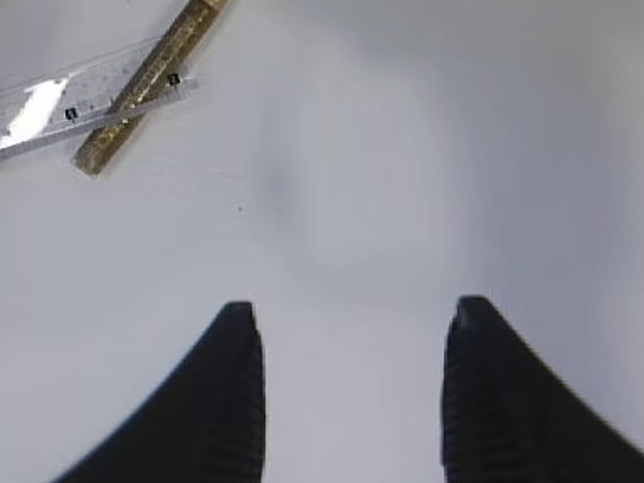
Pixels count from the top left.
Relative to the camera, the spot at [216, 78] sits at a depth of 39.2 centimeters.
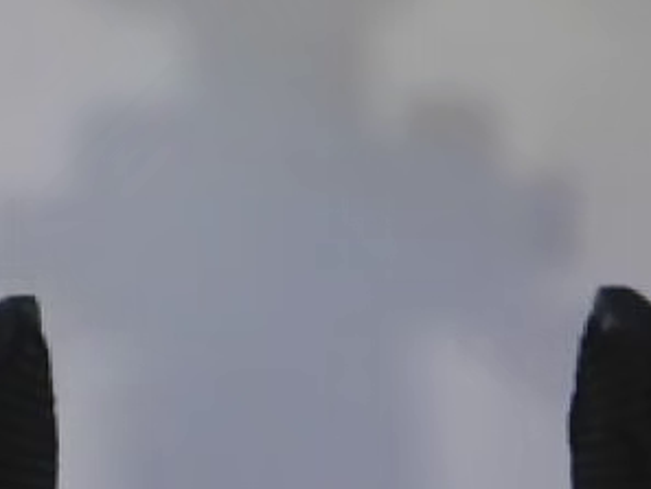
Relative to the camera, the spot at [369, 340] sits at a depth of 30.8 centimeters.
